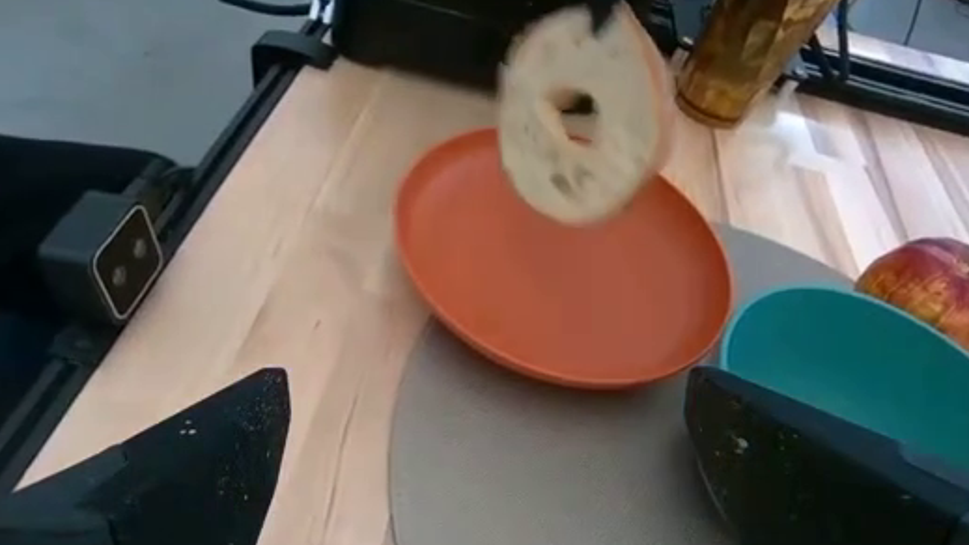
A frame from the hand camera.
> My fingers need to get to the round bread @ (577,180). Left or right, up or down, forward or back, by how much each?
Right by 5.5 cm, up by 0.3 cm, forward by 18.6 cm
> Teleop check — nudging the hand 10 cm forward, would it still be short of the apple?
Yes
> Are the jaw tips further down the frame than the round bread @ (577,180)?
Yes
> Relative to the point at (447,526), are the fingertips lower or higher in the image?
Higher
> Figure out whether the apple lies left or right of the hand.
Right
